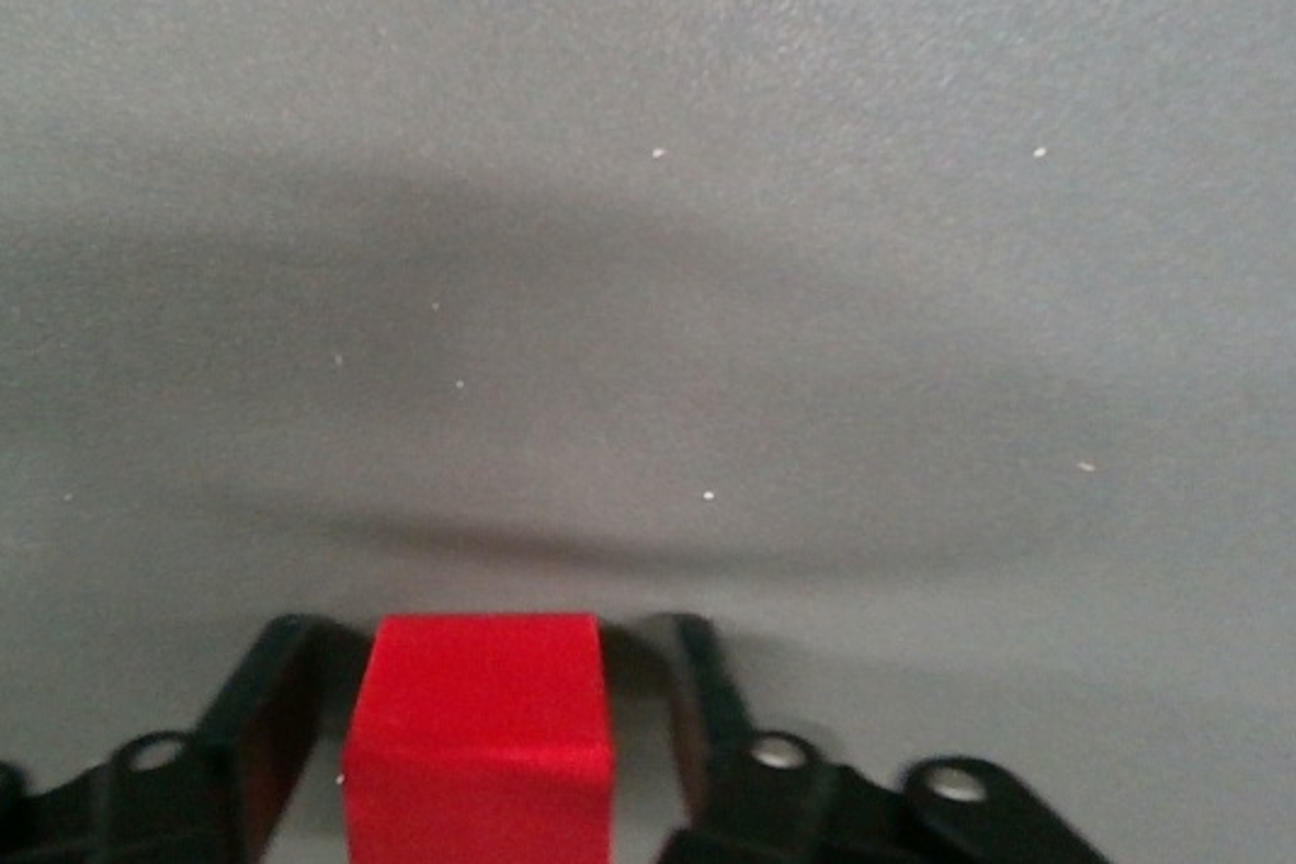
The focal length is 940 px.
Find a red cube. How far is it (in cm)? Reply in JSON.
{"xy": [476, 765], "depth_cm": 11.3}
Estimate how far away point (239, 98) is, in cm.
13.1
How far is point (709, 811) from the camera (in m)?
0.097
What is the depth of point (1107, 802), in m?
0.157
